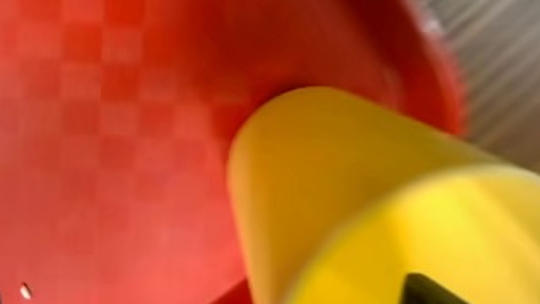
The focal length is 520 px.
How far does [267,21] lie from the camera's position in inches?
6.52

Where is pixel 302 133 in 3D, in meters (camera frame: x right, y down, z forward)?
(0.009, -0.005, 0.146)

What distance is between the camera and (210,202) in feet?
0.622

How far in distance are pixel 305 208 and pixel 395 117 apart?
0.158 feet

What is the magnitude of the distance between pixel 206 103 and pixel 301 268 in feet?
0.279

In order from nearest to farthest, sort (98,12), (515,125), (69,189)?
(98,12) → (69,189) → (515,125)

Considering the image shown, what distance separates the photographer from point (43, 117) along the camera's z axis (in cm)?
15.9

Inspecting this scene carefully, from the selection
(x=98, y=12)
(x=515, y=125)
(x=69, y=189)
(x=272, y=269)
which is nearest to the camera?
(x=272, y=269)

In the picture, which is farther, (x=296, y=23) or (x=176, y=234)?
(x=176, y=234)

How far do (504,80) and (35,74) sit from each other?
169 mm

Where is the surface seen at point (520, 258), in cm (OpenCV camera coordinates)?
(5.9, 2.5, 13.3)

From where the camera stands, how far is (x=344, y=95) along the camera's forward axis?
0.563ft

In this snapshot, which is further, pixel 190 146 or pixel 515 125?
pixel 515 125

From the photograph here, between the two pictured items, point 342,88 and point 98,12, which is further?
point 342,88

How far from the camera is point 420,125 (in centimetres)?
14.2

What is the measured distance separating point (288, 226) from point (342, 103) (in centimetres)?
5.9

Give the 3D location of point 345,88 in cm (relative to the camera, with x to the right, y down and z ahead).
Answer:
(2.6, -2.2, 18.4)

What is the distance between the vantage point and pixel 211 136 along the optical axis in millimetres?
178

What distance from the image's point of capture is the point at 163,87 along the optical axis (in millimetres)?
165

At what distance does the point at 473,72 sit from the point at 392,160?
0.102 m

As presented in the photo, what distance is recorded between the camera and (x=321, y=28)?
17.2cm

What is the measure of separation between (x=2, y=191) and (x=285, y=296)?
4.49 inches

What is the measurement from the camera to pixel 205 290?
20.7cm
